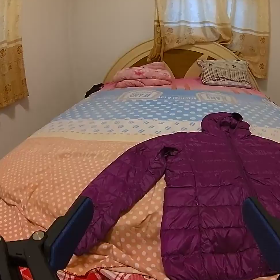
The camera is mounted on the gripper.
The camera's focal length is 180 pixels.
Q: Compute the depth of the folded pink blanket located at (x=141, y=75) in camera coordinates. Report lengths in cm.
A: Depth: 163.2 cm.
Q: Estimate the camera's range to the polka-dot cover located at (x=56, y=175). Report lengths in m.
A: The depth is 0.526 m.
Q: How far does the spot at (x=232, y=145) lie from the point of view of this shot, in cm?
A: It's roughly 57.8 cm from the lens.
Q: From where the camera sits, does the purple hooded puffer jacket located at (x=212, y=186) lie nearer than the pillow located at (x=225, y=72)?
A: Yes
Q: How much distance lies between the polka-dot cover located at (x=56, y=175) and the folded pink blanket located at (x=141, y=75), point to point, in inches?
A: Roughly 53.2 in in a straight line.
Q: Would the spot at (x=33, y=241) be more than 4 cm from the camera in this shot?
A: Yes
